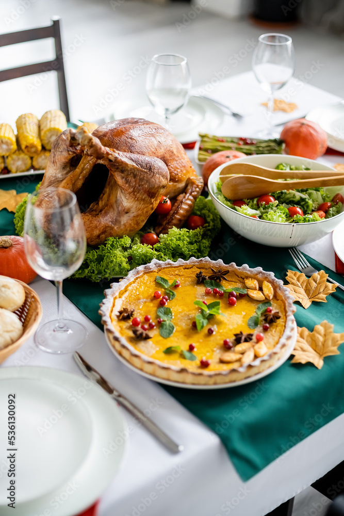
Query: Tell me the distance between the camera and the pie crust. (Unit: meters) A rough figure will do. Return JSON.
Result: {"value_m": 0.96}
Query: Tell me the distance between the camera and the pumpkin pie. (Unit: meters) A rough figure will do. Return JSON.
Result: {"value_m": 1.03}
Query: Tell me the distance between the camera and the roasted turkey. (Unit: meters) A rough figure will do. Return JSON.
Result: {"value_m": 1.19}
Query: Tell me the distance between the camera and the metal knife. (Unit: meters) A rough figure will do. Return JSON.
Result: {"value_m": 0.96}
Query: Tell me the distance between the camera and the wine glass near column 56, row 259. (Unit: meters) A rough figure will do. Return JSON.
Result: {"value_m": 0.96}
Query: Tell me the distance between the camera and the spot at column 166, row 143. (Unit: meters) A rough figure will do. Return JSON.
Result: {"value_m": 1.31}
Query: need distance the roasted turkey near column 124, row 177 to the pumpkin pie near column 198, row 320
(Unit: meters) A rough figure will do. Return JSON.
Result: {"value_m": 0.29}
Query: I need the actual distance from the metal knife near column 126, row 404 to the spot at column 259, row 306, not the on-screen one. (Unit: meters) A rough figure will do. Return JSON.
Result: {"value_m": 0.25}
